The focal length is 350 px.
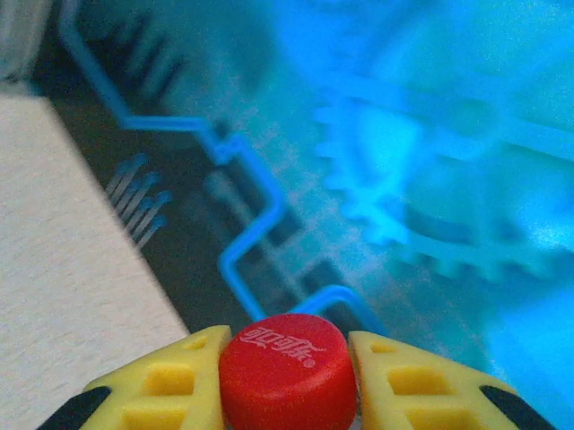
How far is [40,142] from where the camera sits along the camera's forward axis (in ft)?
1.927

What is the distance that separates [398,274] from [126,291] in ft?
1.324

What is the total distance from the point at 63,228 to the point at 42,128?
0.210 meters

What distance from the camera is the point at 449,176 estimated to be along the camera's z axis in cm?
31.8

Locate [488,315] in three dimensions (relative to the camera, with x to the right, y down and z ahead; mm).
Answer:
(186, 90, 323)

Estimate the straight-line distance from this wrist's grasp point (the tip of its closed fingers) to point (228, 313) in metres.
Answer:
0.429

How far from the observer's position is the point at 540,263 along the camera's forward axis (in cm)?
29.4

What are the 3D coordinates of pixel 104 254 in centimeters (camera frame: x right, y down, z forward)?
(-28.7, 5.7, 54.5)

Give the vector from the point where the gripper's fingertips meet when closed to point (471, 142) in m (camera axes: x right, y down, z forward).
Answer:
(0.157, -0.100, 0.210)

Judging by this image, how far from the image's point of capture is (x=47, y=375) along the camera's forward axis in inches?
16.20

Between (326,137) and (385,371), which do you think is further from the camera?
(326,137)

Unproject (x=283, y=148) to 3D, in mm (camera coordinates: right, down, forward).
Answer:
(-5, -81, 402)

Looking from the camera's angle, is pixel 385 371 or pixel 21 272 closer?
pixel 385 371

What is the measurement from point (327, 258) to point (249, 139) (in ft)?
0.558

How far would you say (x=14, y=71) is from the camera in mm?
644

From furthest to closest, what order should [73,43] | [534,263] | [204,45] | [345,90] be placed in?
[73,43], [204,45], [345,90], [534,263]

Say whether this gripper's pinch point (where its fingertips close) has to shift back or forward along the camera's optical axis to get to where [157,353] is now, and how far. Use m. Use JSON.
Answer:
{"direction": "back", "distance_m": 0.017}

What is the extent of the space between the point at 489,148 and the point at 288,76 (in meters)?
0.213

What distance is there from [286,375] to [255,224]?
375 millimetres

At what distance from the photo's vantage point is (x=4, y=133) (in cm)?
55.6

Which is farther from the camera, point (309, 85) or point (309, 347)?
point (309, 85)

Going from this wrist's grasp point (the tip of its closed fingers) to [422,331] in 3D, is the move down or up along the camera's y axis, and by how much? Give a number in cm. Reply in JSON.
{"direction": "down", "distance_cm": 8.2}

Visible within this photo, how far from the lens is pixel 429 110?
315mm

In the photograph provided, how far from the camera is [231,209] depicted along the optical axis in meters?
0.461

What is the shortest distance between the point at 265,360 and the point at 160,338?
1.659 feet

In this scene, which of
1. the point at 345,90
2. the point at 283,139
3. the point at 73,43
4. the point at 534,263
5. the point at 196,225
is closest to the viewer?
the point at 534,263

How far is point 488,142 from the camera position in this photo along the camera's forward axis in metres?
0.296
